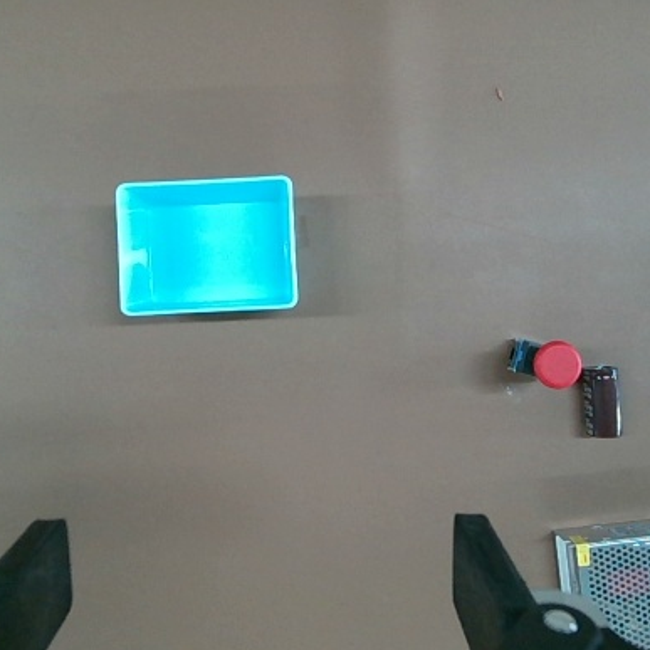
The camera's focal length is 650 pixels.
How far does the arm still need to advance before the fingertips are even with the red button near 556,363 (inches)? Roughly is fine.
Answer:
14 in ahead.
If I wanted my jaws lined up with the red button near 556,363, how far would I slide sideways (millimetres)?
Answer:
Probably 210 mm to the right.
